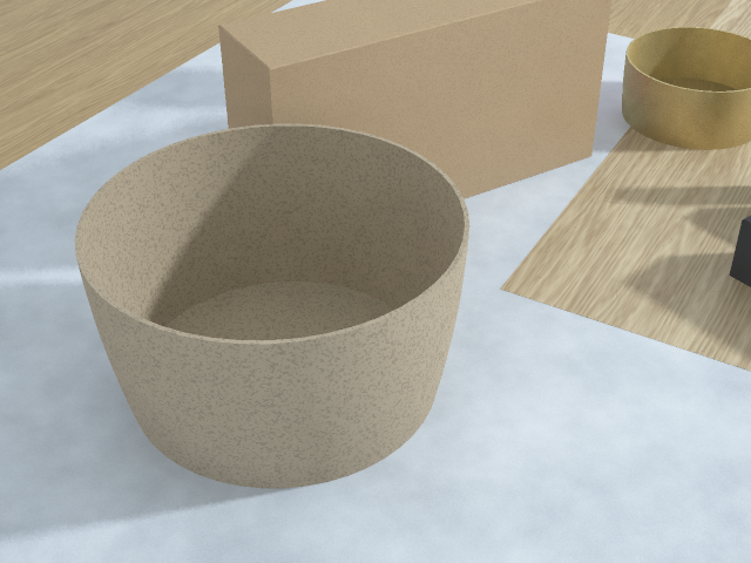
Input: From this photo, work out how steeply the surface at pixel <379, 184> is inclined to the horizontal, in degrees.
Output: approximately 85 deg
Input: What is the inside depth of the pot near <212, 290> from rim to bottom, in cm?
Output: approximately 9.9 centimetres
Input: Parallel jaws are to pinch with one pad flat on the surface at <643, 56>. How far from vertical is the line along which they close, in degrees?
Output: approximately 88 deg
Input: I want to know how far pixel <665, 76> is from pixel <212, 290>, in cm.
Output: approximately 42.2 centimetres
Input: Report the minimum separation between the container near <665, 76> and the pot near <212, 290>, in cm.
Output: approximately 26.1 centimetres
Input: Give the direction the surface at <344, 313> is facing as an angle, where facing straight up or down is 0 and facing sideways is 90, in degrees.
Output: approximately 0 deg
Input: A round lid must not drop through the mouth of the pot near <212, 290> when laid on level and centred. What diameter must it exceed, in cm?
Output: approximately 18.5 centimetres
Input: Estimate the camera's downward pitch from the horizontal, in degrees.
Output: approximately 37 deg
